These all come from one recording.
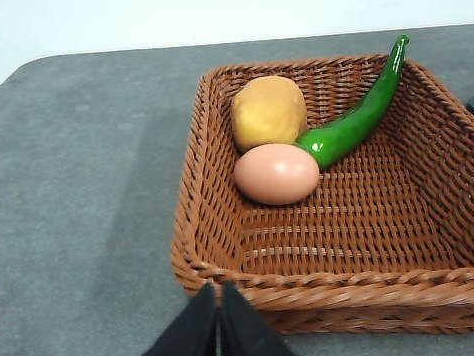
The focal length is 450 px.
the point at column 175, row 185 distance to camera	37.5 centimetres
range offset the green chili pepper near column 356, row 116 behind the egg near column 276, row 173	7.1 centimetres
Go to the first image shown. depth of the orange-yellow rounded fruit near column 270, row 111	34.8 centimetres
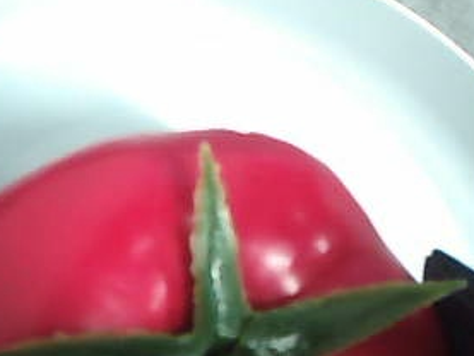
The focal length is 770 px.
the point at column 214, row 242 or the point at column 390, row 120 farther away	the point at column 390, row 120
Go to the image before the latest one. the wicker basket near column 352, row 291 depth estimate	19.4 centimetres
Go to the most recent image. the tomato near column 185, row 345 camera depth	10.2 centimetres
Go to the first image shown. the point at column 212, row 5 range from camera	67.0 centimetres
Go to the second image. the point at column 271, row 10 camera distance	18.6 centimetres
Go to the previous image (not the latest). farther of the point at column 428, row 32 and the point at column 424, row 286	the point at column 428, row 32
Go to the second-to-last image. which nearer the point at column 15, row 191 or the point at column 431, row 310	the point at column 431, row 310
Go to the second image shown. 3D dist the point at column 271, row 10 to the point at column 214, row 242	9.3 centimetres
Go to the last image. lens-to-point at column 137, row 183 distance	11.7 centimetres
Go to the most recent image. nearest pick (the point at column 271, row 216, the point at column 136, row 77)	the point at column 271, row 216
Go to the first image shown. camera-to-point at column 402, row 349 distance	23.8 centimetres
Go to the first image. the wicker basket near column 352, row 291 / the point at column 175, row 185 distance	21.1 centimetres
